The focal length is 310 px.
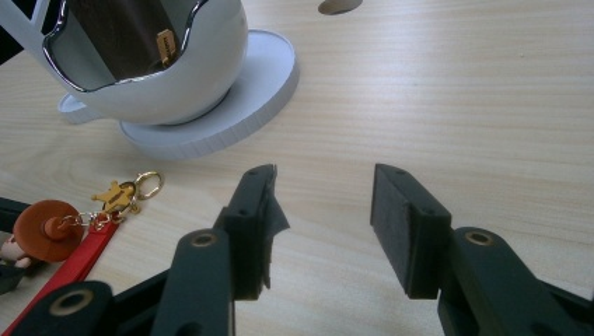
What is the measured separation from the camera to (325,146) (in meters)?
0.203

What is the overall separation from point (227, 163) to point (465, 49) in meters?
0.199

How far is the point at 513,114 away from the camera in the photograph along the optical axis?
180 millimetres

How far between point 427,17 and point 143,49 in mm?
241

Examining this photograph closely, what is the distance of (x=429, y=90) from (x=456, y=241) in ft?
0.559

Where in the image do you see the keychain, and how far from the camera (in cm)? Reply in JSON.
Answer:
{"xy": [49, 227], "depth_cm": 18.3}

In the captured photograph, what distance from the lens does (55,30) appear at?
213 mm

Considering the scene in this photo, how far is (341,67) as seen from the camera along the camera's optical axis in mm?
257

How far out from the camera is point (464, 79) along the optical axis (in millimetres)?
211

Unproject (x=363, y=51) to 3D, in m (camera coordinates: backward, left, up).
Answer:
(-0.265, -0.058, 0.102)

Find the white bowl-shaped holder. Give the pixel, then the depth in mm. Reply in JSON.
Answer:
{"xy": [206, 70], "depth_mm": 194}

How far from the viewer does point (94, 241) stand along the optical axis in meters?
0.194

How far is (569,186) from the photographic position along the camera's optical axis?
145 mm

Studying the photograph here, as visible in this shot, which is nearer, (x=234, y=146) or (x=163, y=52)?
(x=163, y=52)

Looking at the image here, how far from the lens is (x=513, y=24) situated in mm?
238

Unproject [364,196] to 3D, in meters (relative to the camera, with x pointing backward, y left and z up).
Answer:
(-0.170, -0.038, -0.016)

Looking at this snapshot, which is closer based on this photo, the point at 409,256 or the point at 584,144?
the point at 409,256

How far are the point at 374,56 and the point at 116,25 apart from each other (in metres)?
0.188
